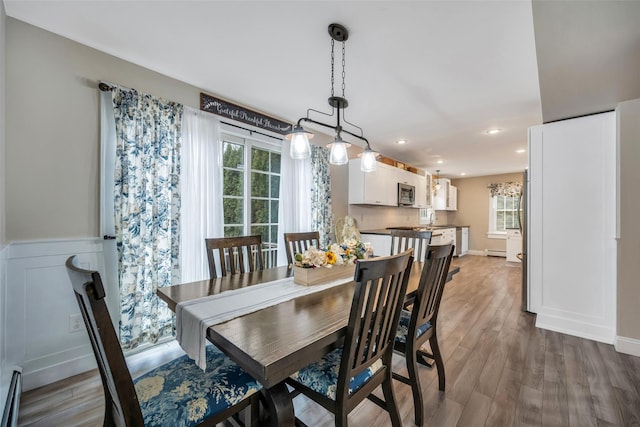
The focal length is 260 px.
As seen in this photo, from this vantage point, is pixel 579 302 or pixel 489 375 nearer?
pixel 489 375

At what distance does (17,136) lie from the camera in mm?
1743

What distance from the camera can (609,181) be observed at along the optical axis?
8.38ft

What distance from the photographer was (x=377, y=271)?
41.3 inches

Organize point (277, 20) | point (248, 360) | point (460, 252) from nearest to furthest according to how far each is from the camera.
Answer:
point (248, 360)
point (277, 20)
point (460, 252)

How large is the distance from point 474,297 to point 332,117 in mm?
3318

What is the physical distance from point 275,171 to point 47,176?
6.84 feet

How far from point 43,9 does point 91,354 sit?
2446 millimetres

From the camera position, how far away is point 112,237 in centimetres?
206

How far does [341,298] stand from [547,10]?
2033 mm

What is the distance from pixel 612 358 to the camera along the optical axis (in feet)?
7.27

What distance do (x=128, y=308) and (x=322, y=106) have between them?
273 centimetres

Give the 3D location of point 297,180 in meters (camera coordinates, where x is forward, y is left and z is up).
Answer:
(3.50, 0.31, 0.45)

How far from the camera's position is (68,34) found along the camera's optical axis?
1.88 m

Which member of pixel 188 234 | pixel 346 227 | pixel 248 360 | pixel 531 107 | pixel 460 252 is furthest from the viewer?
pixel 460 252

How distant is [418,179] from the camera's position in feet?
19.4

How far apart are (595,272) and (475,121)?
2119 millimetres

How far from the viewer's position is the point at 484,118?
331 centimetres

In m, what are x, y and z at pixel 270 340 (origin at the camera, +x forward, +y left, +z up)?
(1.01, 0.19, -0.50)

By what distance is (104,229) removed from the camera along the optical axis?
206cm

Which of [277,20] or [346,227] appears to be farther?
[346,227]

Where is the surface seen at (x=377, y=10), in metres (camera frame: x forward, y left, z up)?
(1.59, -0.36, 1.25)

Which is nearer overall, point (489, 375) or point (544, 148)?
point (489, 375)
